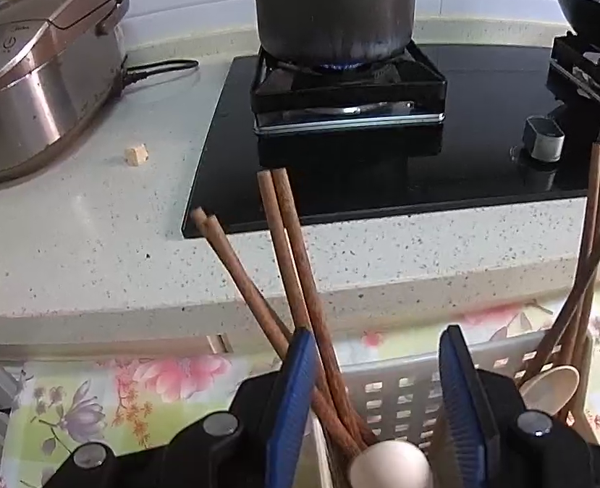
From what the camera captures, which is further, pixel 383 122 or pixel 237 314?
pixel 383 122

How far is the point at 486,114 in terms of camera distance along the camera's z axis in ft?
1.597

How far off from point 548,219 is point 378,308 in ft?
0.551

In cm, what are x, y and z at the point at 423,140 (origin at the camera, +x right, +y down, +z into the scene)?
(12.8, -11.0, 44.8)

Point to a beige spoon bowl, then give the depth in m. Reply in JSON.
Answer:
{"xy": [551, 389], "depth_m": 0.189}

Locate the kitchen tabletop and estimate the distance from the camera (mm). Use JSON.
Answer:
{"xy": [19, 247], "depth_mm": 393}

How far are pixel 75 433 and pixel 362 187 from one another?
346 mm

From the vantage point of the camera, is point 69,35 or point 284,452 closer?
point 284,452

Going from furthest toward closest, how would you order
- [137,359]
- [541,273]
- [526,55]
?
[526,55] > [137,359] > [541,273]

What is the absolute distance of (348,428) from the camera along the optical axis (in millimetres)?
197

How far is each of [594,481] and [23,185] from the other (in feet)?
1.976

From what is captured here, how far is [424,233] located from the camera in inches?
13.52

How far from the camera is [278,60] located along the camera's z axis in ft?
1.562

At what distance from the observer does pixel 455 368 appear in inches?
3.93

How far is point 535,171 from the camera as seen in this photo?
1.272 ft

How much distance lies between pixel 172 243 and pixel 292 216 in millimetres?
229

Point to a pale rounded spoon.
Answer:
[389,476]

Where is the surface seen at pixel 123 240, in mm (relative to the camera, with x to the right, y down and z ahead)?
(-160, -2, 380)

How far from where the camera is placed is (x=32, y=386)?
37.8 cm

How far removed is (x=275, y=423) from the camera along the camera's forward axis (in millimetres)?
84
